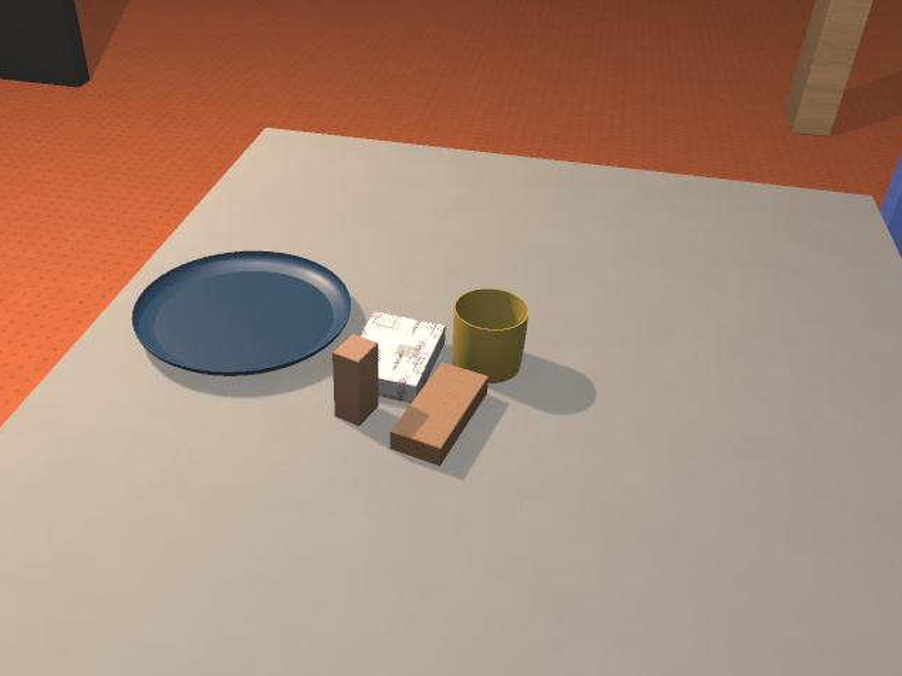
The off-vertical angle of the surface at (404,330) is 90 degrees.
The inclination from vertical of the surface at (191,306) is 90 degrees.
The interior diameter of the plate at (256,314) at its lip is 22 centimeters.
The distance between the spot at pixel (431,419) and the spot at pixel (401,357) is 9 centimeters.
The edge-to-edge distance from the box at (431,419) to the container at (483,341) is 1 centimeter.
